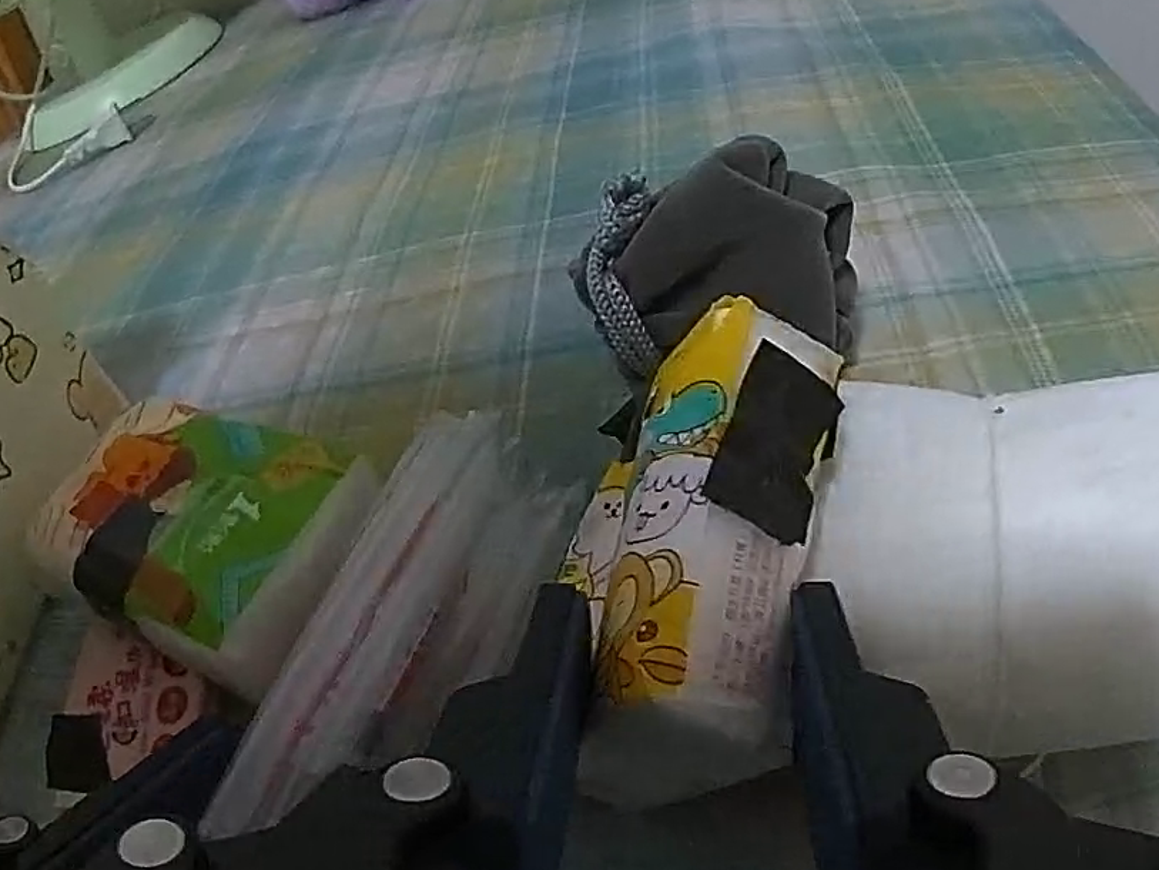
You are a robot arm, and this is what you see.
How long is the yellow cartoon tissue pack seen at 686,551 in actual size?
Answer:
About 3.2 inches
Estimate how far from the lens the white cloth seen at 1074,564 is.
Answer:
About 4.8 inches
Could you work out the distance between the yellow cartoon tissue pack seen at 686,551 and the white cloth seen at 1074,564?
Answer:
About 2.3 inches
